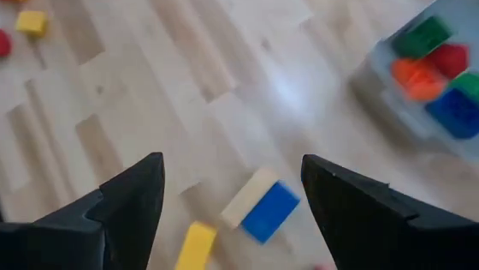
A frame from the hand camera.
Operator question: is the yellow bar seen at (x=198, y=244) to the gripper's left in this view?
yes
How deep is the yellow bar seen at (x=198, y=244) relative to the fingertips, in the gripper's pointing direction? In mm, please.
Around 140 millimetres forward.
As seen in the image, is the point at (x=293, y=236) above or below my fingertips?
In the image, the point at (x=293, y=236) is below the fingertips.
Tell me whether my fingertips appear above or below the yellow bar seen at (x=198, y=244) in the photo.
In the photo, the fingertips are above the yellow bar seen at (x=198, y=244).
